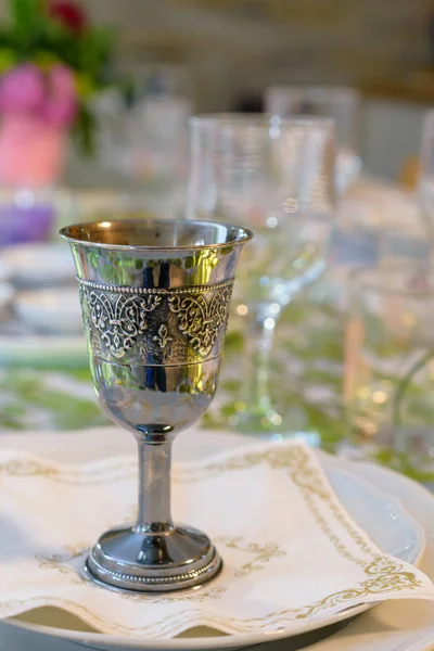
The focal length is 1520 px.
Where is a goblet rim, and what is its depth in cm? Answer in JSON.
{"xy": [156, 221], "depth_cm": 61.3}
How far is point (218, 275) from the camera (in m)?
0.578
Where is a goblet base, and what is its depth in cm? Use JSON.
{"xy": [153, 560], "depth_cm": 59.7}
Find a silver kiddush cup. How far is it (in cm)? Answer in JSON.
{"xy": [155, 374], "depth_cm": 58.0}
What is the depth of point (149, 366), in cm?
57.8
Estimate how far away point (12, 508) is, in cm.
63.8
